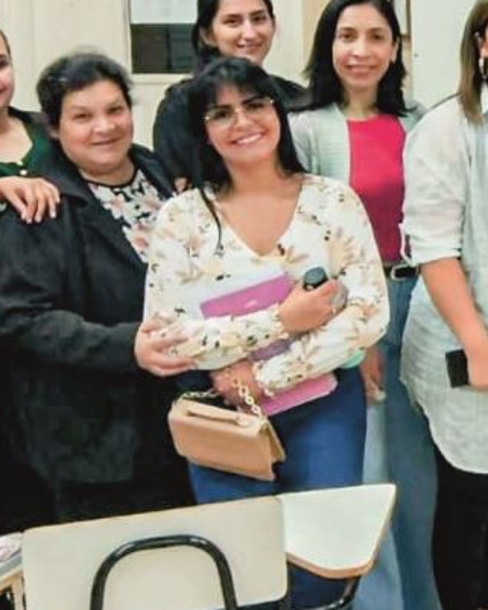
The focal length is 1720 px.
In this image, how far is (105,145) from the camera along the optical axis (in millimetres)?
3358

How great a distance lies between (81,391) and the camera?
11.0 feet

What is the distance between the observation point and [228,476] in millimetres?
3204

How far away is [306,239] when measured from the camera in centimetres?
323

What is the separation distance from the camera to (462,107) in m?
3.49

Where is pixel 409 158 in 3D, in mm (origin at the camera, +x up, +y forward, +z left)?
(297, 3500, -337)

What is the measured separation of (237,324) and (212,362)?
0.09 metres

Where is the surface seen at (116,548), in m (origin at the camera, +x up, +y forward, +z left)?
(-0.33, 2.36, 0.18)

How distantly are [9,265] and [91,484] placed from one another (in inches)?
18.0

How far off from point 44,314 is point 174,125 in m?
0.58

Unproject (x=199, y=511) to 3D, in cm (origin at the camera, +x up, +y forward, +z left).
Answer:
(-29, 239, 6)

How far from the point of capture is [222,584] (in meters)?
2.38

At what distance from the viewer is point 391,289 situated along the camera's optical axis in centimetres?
373

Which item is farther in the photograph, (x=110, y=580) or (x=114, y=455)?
(x=114, y=455)

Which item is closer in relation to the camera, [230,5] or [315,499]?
[315,499]

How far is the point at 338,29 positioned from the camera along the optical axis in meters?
3.64

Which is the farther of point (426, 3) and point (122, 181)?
point (426, 3)

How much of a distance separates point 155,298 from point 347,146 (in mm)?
667

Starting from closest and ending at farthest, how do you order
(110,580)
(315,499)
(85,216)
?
(110,580), (315,499), (85,216)

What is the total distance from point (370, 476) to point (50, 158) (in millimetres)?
975

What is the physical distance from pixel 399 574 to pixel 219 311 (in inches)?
35.8

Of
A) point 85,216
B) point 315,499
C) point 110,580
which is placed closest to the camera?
point 110,580

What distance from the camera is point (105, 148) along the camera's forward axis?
11.0 feet
